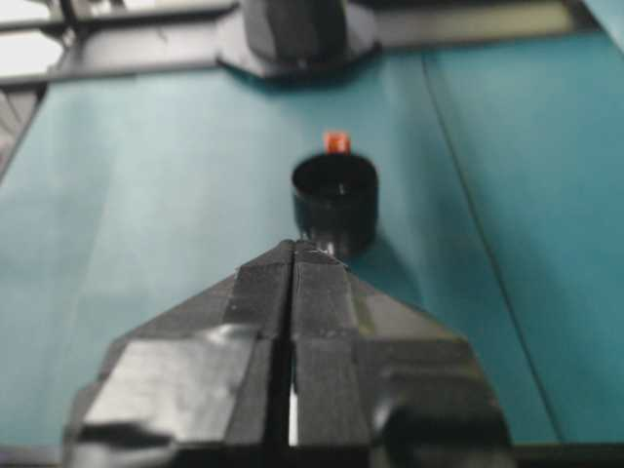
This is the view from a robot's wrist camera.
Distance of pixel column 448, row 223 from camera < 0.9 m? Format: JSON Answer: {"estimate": true}
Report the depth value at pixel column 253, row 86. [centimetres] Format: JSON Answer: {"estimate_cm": 76.7}
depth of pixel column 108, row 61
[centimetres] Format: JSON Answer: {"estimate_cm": 84.4}
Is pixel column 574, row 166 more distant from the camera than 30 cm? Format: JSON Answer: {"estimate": true}
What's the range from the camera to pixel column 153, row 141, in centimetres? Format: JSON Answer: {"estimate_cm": 68.1}
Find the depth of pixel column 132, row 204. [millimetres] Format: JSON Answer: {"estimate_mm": 597}
